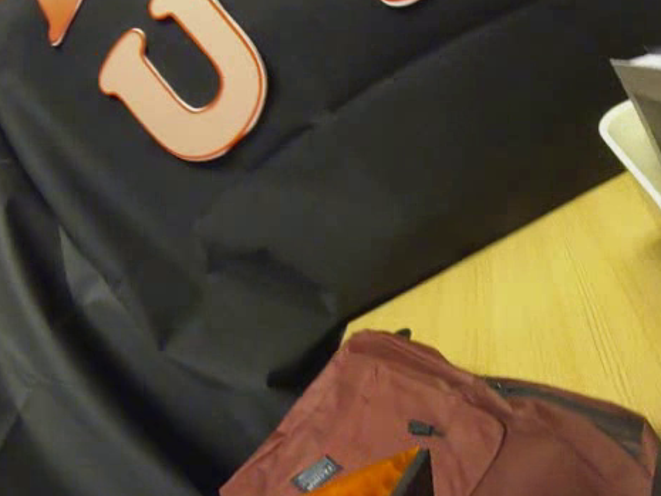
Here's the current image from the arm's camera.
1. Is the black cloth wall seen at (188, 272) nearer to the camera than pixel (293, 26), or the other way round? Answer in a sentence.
Comparing how far pixel (293, 26) and the black cloth wall seen at (188, 272) are from the camera, the nearer is pixel (293, 26).
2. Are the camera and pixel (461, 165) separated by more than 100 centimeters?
no
